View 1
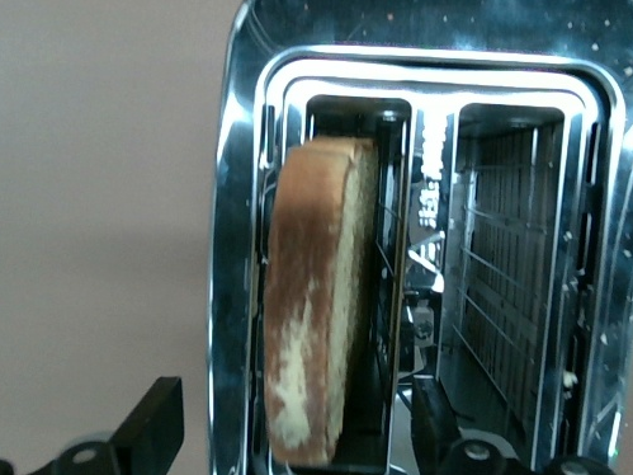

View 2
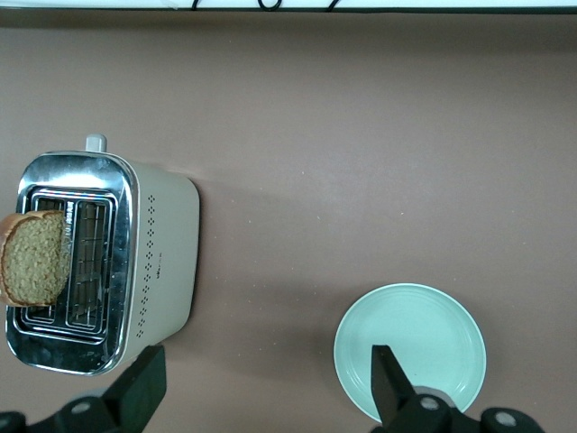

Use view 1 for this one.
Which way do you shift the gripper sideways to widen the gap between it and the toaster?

left

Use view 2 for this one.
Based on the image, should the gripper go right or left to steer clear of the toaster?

right

